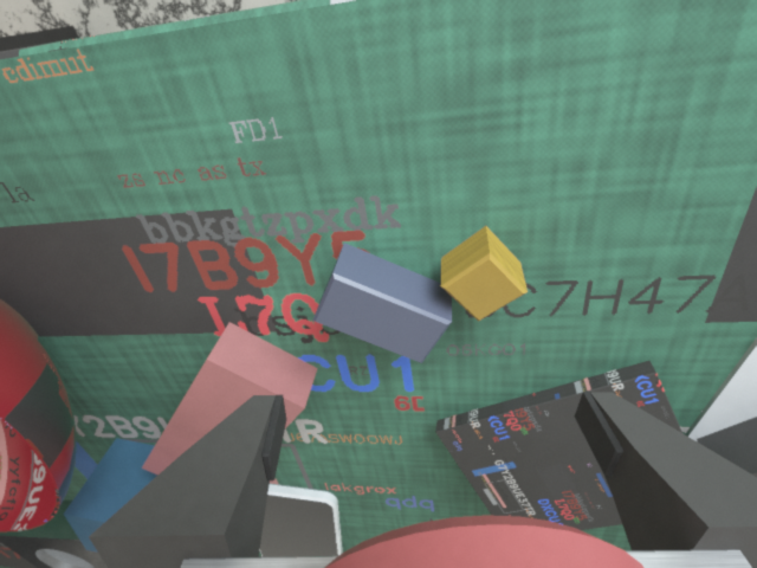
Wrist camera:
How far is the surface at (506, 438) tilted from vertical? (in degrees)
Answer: 80
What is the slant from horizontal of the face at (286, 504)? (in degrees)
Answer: 0
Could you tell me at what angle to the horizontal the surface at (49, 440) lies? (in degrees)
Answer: 80
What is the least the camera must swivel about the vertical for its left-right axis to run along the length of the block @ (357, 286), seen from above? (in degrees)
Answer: 22
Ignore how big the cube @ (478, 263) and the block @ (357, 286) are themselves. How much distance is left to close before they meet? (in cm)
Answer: 0.7
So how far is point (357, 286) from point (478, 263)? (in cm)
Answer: 4.6
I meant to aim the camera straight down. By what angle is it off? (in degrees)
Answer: 37
